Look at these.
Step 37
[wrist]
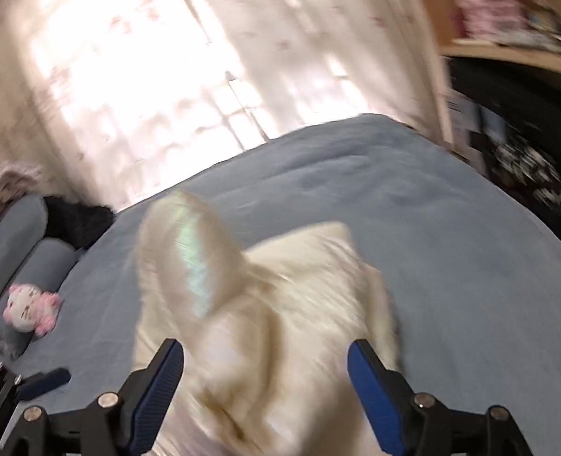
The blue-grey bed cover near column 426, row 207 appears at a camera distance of 479 millimetres.
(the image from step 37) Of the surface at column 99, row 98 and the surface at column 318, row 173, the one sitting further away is the surface at column 99, row 98.
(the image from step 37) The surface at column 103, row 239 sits 1089 millimetres from the camera.
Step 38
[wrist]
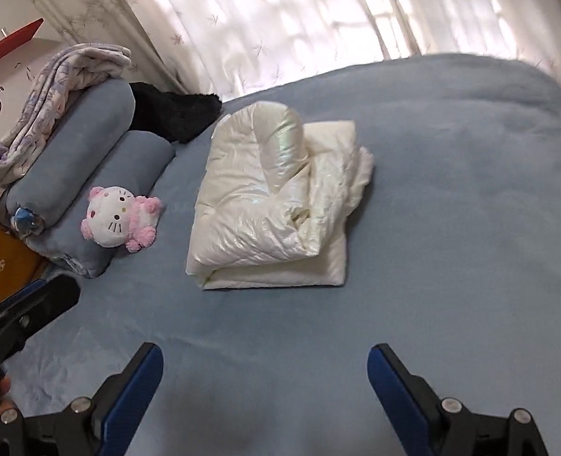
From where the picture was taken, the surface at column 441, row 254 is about 339 millimetres away.
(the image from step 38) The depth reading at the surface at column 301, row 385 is 305 millimetres.
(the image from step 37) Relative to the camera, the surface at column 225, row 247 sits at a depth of 220 millimetres.
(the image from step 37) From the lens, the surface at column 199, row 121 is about 1214 millimetres away.
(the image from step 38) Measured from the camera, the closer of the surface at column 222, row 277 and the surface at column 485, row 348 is the surface at column 485, row 348.
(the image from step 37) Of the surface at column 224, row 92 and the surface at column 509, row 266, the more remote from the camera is the surface at column 224, row 92.
